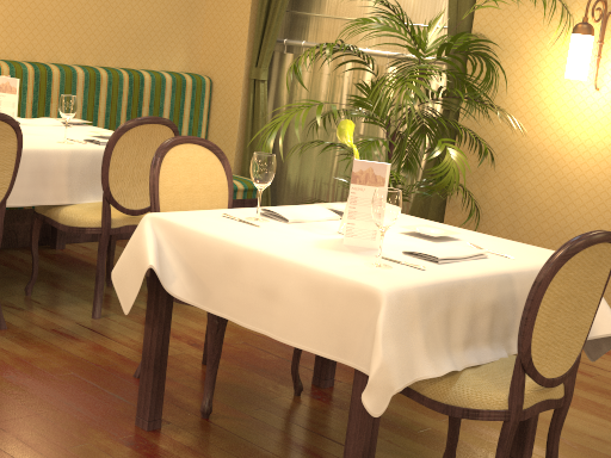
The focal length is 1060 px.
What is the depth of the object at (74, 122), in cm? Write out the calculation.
Edge pixels: (58, 122), (91, 121)
Real size ≈ 18.8 cm
Apparent size = √((91 − 58)² + (122 − 121)²) = 33 px
Distance from the camera = focal length × real size / apparent size = 1060 × 18.8 / 33 = 603.9 cm
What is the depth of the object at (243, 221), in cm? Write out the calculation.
Edge pixels: (221, 215), (260, 225)
Real size ≈ 13.5 cm
Apparent size = √((260 − 221)² + (225 − 215)²) = 40 px
Distance from the camera = focal length × real size / apparent size = 1060 × 13.5 / 40 = 357.8 cm
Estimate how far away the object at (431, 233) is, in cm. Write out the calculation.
Edge pixels: (401, 230), (456, 237)
Real size ≈ 19.5 cm
Apparent size = √((456 − 401)² + (237 − 230)²) = 55 px
Distance from the camera = focal length × real size / apparent size = 1060 × 19.5 / 55 = 375.8 cm
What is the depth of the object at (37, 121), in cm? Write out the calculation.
Edge pixels: (18, 122), (62, 122)
Real size ≈ 23.8 cm
Apparent size = 62 − 18 = 44 px
Distance from the camera = focal length × real size / apparent size = 1060 × 23.8 / 44 = 573.4 cm
